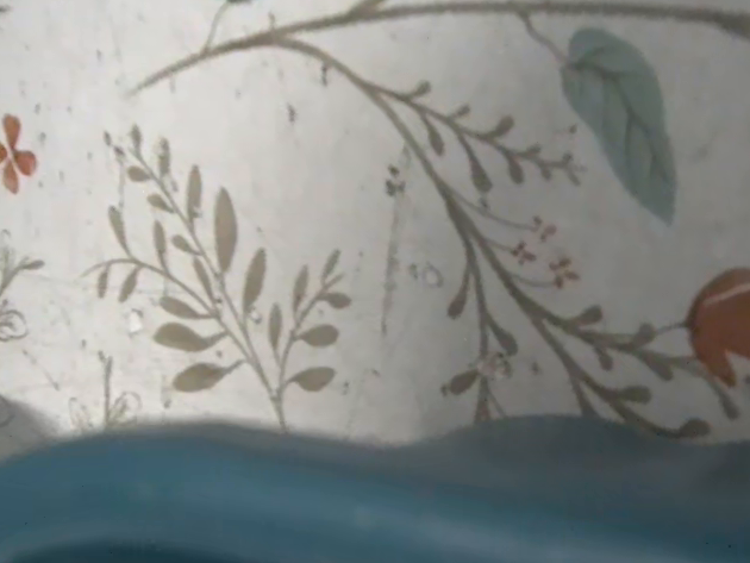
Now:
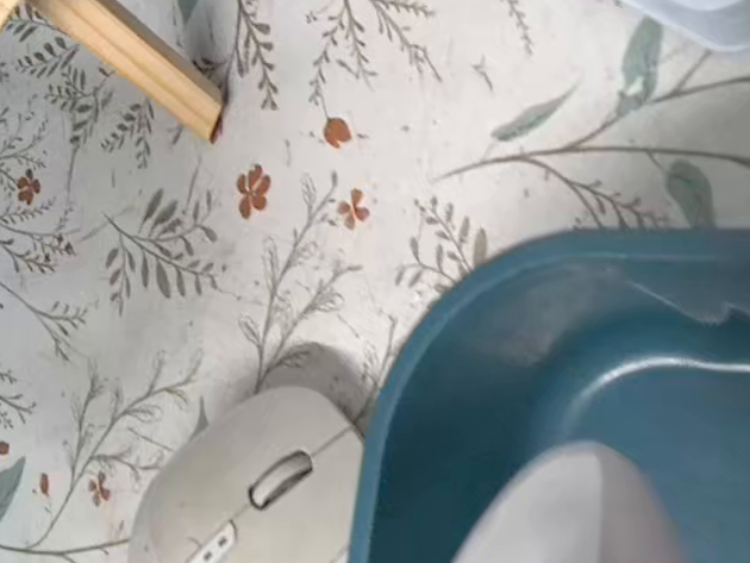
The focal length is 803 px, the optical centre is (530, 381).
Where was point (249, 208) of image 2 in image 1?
out of view
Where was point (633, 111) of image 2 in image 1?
out of view
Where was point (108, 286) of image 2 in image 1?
out of view
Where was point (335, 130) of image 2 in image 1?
out of view
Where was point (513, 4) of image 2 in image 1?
out of view
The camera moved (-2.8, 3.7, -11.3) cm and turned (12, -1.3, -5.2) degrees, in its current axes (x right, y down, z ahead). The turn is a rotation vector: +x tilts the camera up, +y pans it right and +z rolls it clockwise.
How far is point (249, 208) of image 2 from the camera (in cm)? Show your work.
Match in image 1: out of view, so can't triangulate
Depth ~ 28.3 cm
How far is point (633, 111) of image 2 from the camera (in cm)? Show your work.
Match in image 1: out of view, so can't triangulate
Depth ~ 22.1 cm
